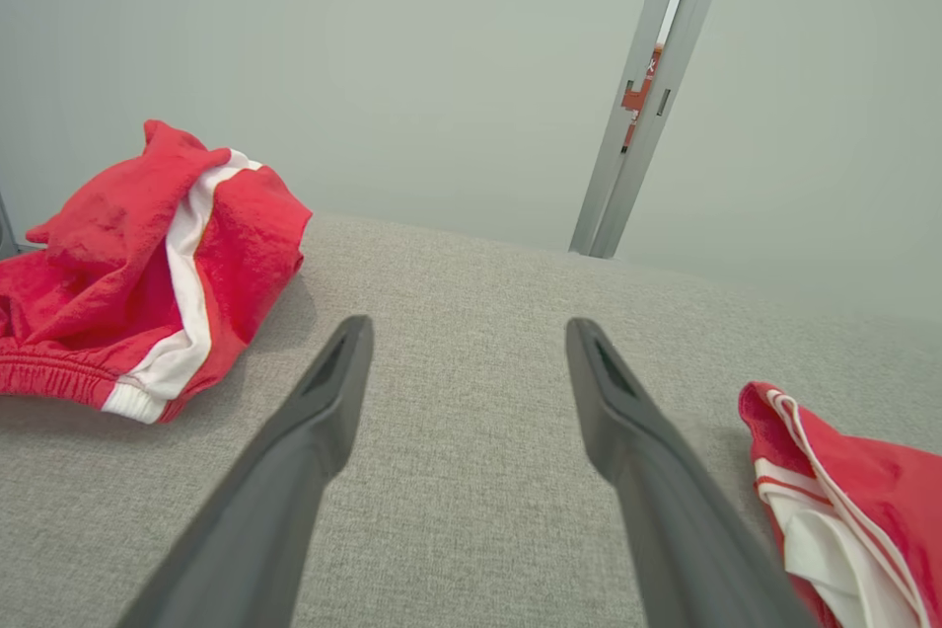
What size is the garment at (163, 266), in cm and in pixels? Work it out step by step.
True span ≈ 16.0 cm
Edges: (13, 394), (274, 173)
Span in pixels = √((274 - 13)² + (394 - 173)²) = 342 px
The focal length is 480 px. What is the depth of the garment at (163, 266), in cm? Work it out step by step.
Depth = focal length · true span / span in pixels = 480 · 16.0 / 342 = 22.5 cm
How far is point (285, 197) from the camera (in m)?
0.272
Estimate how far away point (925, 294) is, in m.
0.779
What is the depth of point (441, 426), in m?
0.245
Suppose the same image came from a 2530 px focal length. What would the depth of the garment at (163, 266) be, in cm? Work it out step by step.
Depth = focal length · true span / span in pixels = 2530 · 16.0 / 342 = 118.4 cm
